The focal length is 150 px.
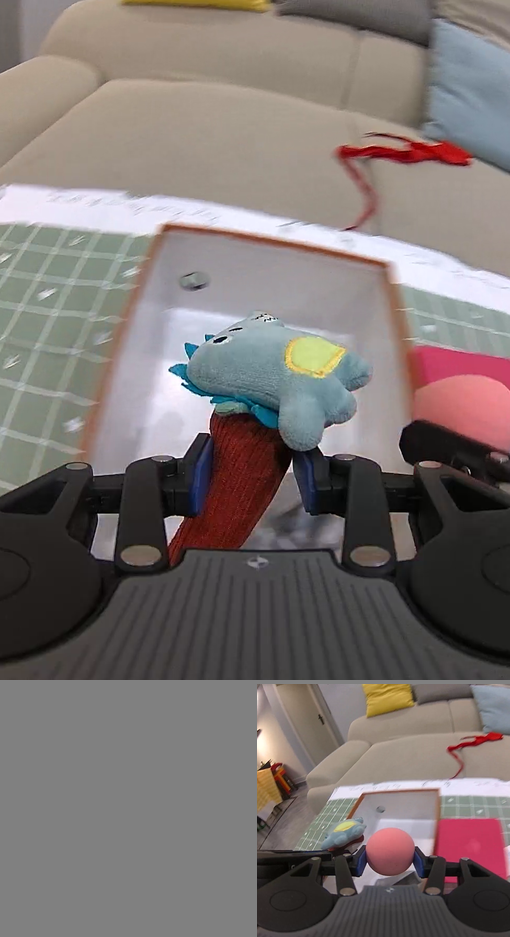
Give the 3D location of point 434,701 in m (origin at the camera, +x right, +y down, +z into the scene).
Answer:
(0.385, -0.848, 0.846)

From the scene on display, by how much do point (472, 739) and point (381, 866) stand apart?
855 mm

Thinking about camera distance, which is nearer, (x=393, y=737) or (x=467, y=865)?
(x=467, y=865)

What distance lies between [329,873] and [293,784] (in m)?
2.932

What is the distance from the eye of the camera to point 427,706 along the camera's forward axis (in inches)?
34.68

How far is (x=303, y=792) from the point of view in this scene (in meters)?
2.191

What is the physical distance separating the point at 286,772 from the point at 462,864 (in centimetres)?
301.5

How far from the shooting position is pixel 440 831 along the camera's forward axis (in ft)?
0.750

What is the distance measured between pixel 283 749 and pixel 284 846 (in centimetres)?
173.2

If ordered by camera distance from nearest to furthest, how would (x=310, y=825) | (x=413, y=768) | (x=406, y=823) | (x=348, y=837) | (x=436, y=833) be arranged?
(x=348, y=837), (x=436, y=833), (x=406, y=823), (x=310, y=825), (x=413, y=768)

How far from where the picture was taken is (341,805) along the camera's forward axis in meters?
0.617

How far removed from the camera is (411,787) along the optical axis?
0.543 metres

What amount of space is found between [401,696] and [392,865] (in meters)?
1.258

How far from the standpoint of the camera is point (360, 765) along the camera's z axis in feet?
2.983

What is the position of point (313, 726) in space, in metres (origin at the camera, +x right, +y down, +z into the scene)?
(-1.323, -1.578, 2.189)

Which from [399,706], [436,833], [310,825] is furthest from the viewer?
[399,706]

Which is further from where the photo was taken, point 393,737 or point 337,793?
point 393,737

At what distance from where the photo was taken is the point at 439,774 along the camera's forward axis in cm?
56.2

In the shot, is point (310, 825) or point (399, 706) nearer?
point (310, 825)

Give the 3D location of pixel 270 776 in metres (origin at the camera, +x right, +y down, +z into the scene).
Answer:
(-1.819, -0.549, 1.766)

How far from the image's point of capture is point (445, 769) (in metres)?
0.571

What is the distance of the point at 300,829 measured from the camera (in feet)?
4.573
